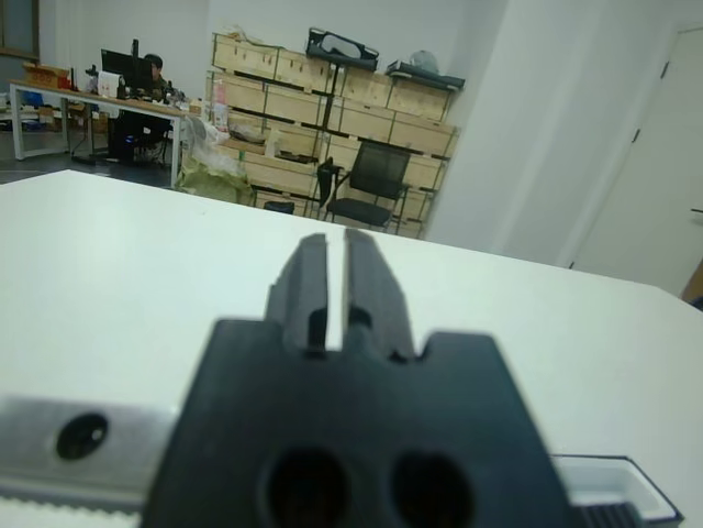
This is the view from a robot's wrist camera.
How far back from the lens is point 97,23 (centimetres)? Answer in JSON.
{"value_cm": 340.2}
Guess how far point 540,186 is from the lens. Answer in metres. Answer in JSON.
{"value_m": 2.394}
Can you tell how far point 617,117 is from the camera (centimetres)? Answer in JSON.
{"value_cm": 215.1}
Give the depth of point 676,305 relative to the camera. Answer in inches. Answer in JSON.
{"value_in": 25.6}
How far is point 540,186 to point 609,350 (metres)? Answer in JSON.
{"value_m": 2.391}
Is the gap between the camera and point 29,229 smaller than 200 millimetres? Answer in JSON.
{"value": false}
